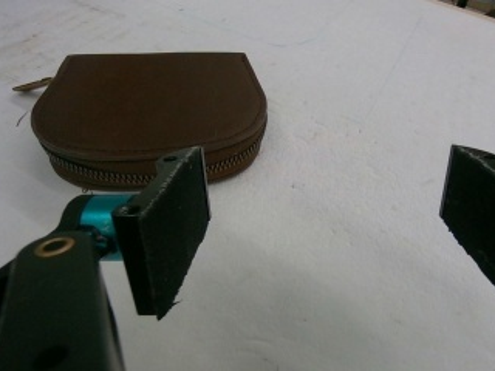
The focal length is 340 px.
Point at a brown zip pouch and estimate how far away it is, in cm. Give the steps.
Pixel: (129, 107)
Opposite edges: (31, 123), (265, 119)
Span in pixels = sqrt((265 - 31)^2 + (123 - 119)^2) = 234 px
Actual span: about 10.1 cm
Distance = focal length * actual span / span in pixels = 340 * 10.1 / 234 = 14.7 cm
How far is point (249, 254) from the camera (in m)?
0.146
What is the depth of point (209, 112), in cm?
16.1
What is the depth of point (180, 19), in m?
0.276
